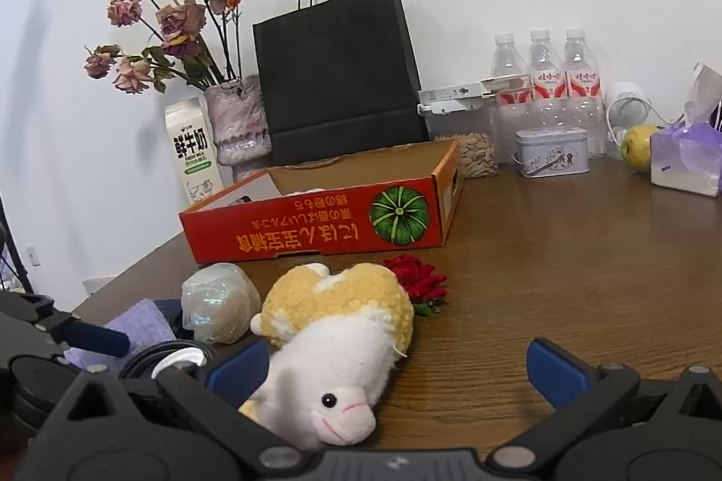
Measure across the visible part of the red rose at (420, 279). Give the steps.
Physical size ≈ 4.7 cm
Endpoints: (403, 254), (439, 307)
Size in the image = √((439 - 403)² + (307 - 254)²) = 64 px
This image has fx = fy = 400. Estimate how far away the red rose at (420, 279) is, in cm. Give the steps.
Depth = focal length · physical size / size in the image = 400 · 4.7 / 64 = 29.4 cm
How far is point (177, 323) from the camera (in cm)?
28.8
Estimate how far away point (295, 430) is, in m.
0.161
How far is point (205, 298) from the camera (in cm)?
26.1
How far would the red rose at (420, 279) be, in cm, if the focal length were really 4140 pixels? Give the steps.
Depth = focal length · physical size / size in the image = 4140 · 4.7 / 64 = 304.0 cm
